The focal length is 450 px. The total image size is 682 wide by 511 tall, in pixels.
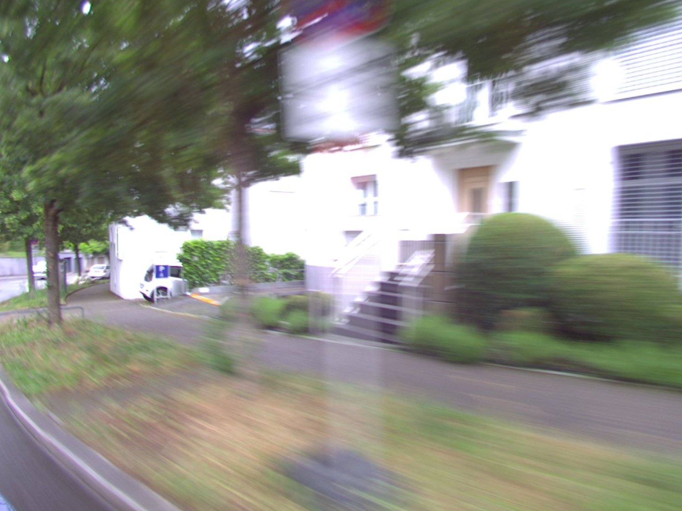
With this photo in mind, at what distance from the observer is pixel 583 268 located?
5626 mm

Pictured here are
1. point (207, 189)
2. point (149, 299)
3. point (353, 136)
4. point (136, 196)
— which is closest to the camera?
point (353, 136)

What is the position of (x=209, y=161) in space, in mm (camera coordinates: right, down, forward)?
(-1849, -1286, 6391)

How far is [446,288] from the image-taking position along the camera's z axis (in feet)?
22.2

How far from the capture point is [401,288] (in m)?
8.46

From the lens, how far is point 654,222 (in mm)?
7434

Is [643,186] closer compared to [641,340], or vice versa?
[641,340]

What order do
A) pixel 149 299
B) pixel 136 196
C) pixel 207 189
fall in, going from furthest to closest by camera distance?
pixel 149 299
pixel 207 189
pixel 136 196

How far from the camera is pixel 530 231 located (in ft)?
20.6

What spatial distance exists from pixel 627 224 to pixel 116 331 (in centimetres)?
955

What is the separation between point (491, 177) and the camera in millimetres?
9519

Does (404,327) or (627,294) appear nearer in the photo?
(627,294)

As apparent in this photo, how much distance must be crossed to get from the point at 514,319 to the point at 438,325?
1.04 metres

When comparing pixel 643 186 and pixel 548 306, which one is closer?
pixel 548 306

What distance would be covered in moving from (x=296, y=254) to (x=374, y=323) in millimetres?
9979

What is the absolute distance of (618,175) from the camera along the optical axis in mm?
7761

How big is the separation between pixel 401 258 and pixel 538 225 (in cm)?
351

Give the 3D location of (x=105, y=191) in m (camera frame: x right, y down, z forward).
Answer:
(-3.45, -0.92, 6.67)

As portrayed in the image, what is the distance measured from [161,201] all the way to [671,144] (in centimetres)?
822

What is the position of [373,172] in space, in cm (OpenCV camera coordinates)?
(82, -206, 1167)

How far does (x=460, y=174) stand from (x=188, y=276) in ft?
31.3

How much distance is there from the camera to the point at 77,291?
86.5 feet

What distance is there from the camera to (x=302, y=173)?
2023 cm
